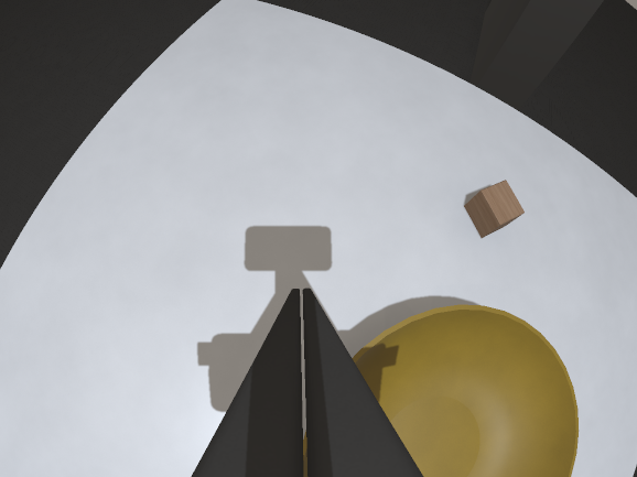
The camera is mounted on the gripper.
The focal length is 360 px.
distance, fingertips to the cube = 0.203 m
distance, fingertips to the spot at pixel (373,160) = 0.204 m
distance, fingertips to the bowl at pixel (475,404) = 0.195 m
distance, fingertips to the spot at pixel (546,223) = 0.287 m
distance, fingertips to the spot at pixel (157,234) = 0.180 m
